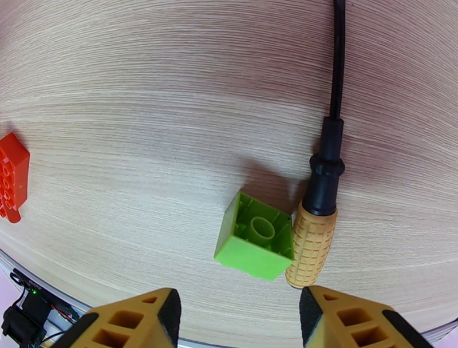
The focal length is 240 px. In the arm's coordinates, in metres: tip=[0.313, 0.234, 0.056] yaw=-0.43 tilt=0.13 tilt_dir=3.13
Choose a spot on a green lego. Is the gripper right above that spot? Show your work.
Green lego: at (255, 236)
Going straight down, the gripper lands at: (246, 271)
Gap right in the picture ≈ 0.003 m
Gap up in the picture ≈ 0.018 m
Picture right, in the arm's axes = (cos(yaw), sin(yaw)) = (cos(-0.43), sin(-0.43)) = (0.909, -0.417)
Picture up, in the arm's axes = (-sin(yaw), cos(yaw)) = (0.417, 0.909)
Move = gap right * picture right + gap up * picture up = 0.003 * (0.909, -0.417) + 0.018 * (0.417, 0.909) = (0.010, 0.015) m
New position = tip + move = (0.313, 0.234) + (0.010, 0.015) = (0.323, 0.249) m
Distance to move = sqrt(0.010^2 + 0.015^2) = 0.018 m
Lined up (within 0.02 m)? 0.018 < 0.02, so yes
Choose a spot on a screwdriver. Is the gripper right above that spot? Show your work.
Screwdriver: at (312, 243)
Going straight down, the gripper lands at: (246, 271)
Gap right in the picture ≈ 0.030 m
Gap up in the picture ≈ 0.008 m
Picture right, in the arm's axes = (cos(yaw), sin(yaw)) = (cos(-0.43), sin(-0.43)) = (0.909, -0.417)
Picture up, in the arm's axes = (-sin(yaw), cos(yaw)) = (0.417, 0.909)
Move = gap right * picture right + gap up * picture up = 0.030 * (0.909, -0.417) + 0.008 * (0.417, 0.909) = (0.031, -0.005) m
New position = tip + move = (0.313, 0.234) + (0.031, -0.005) = (0.344, 0.229) m
Distance to move = sqrt(0.031^2 + (-0.005)^2) = 0.031 m
Lined up (within 0.02 m)? 0.031 >= 0.02, so no
